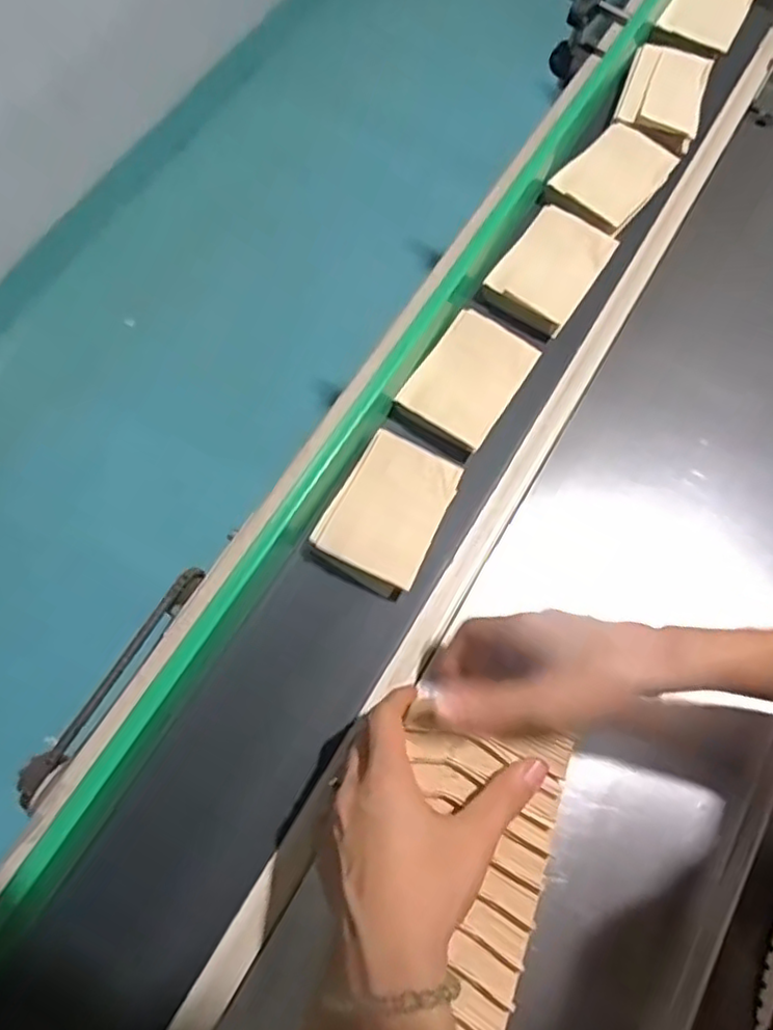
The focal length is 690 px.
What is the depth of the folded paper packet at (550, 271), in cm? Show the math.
Edges: (580, 219), (515, 318)
Physical size ≈ 9.9 cm
Size in the image = sqrt((580 - 515)^2 + (318 - 219)^2) = 118 px
Depth = focal length * physical size / size in the image = 690 * 9.9 / 118 = 57.9 cm
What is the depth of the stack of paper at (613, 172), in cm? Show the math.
Edges: (646, 135), (577, 212)
Physical size ≈ 9.2 cm
Size in the image = sqrt((646 - 577)^2 + (212 - 135)^2) = 103 px
Depth = focal length * physical size / size in the image = 690 * 9.2 / 103 = 61.6 cm
